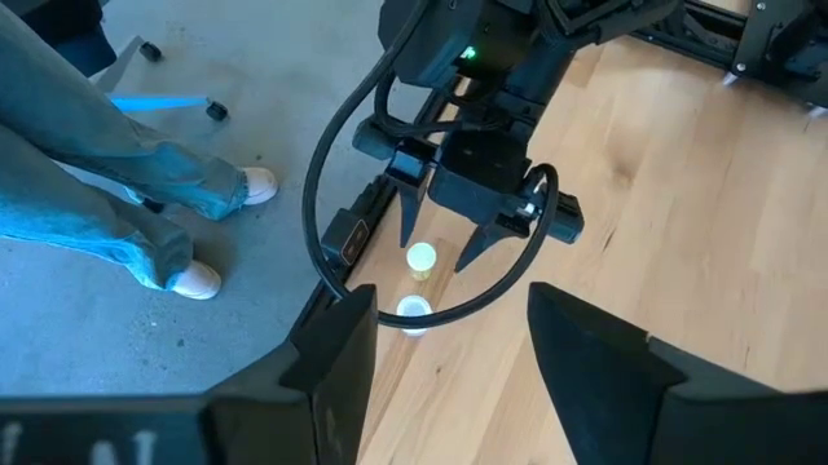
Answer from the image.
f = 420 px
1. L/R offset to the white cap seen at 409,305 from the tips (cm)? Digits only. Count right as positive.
-1.3
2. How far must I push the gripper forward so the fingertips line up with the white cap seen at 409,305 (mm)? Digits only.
234
